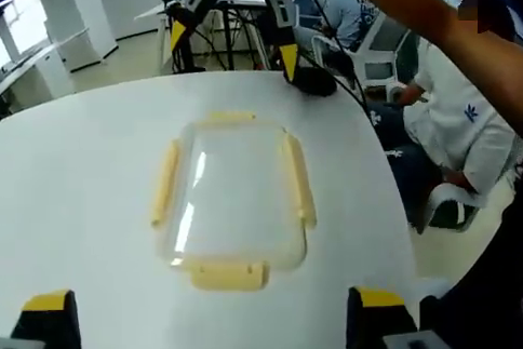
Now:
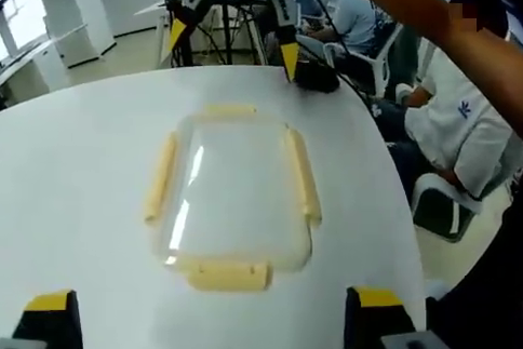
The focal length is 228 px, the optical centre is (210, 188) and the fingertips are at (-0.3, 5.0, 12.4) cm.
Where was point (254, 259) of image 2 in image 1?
[251, 260]
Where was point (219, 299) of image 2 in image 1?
[220, 298]
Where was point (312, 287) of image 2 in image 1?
[307, 286]
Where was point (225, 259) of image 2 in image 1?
[224, 260]
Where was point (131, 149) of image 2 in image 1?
[136, 156]
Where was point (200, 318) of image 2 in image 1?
[203, 316]
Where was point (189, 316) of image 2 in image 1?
[192, 313]
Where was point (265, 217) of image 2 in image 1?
[263, 220]
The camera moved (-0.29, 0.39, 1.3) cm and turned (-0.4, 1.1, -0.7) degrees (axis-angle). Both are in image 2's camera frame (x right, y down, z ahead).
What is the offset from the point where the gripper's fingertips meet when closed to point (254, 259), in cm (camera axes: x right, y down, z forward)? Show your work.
Match in image 1: (251, 260)
Lens distortion: small
Corrected for the turn = (251, 260) rotated by (0.4, -1.1, 0.7) degrees = (246, 258)
Parallax in x = 246 - 254 = -8 px, too small to triangulate
Depth by eye ≈ 18.1 cm
Right of the camera ≈ 3.6 cm
Down from the camera ≈ 6.0 cm
Offset = (right, down, depth) - fingertips = (3.6, 6.0, 18.1) - (-0.3, 5.0, 12.4) = (3.9, 1.0, 5.7) cm
Between the fingers? no
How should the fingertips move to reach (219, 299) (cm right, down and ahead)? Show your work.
Match in image 1: (220, 298)
Lens distortion: small
Corrected for the turn = (220, 298) rotated by (0.4, -1.1, 0.7) degrees = (214, 296)
Parallax in x = 214 - 219 = -5 px, too small to triangulate
Depth by eye ≈ 16.6 cm
Right of the camera ≈ 0.7 cm
Down from the camera ≈ 8.9 cm
Offset = (right, down, depth) - fingertips = (0.7, 8.9, 16.6) - (-0.3, 5.0, 12.4) = (1.0, 3.9, 4.2) cm
Between the fingers? no
